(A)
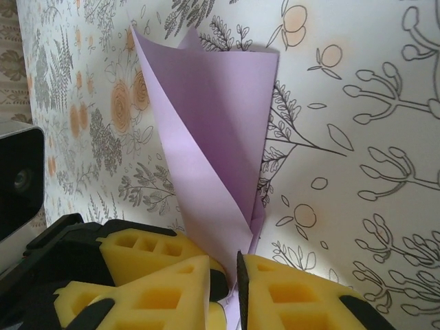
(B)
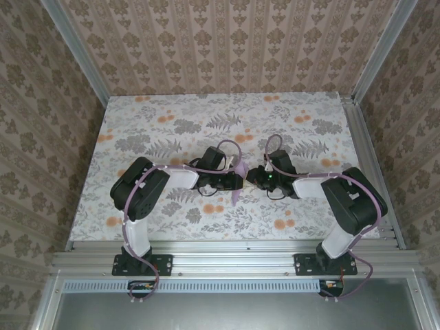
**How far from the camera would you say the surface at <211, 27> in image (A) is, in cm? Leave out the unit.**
12.5

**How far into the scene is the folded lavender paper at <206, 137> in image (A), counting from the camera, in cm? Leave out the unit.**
12.1

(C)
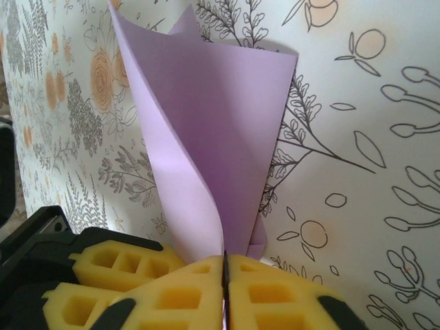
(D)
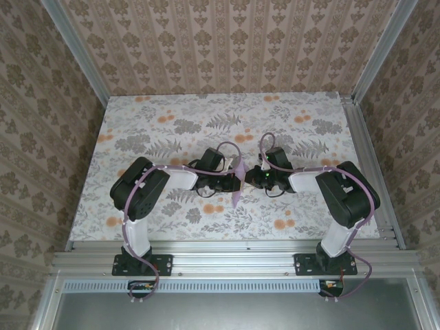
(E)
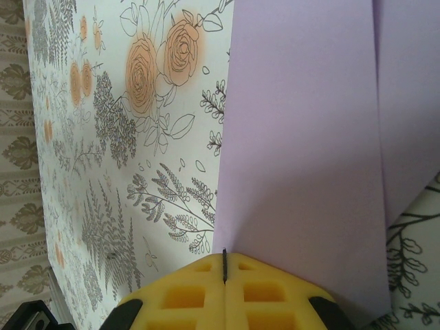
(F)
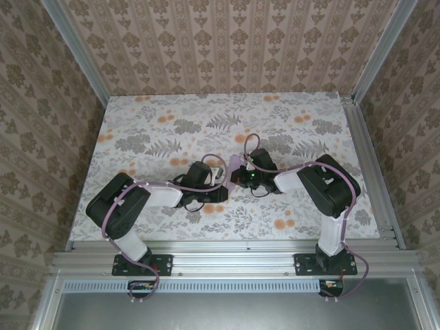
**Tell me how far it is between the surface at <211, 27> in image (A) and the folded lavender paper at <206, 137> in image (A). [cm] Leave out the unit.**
5.2

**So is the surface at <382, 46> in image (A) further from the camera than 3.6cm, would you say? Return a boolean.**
true

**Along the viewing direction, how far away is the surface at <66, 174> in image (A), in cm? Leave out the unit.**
38.8

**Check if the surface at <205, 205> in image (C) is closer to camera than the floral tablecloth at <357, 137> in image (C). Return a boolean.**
false

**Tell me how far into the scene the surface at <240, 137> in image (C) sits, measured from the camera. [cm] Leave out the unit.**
9.1

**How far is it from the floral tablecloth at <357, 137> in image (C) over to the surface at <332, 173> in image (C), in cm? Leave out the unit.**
1.2

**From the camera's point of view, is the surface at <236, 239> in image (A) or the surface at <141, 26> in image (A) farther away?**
surface at <141, 26> in image (A)

